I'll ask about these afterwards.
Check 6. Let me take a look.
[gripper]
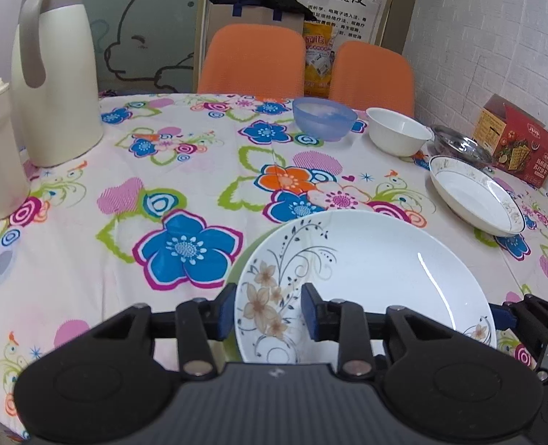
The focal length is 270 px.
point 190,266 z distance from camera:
19.6 centimetres.
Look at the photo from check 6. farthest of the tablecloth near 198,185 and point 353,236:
The tablecloth near 198,185.
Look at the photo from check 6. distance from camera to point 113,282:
17.2 centimetres.
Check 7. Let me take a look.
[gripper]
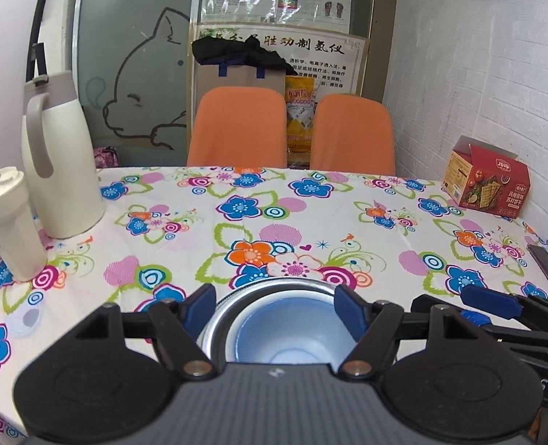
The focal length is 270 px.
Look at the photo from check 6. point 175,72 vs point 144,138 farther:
Point 175,72.
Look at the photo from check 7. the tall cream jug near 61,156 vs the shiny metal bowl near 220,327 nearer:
The shiny metal bowl.
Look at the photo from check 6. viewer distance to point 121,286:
17.2 centimetres.
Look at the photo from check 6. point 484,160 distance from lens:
38.7 centimetres.
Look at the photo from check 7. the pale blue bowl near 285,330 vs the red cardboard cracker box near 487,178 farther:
The red cardboard cracker box.
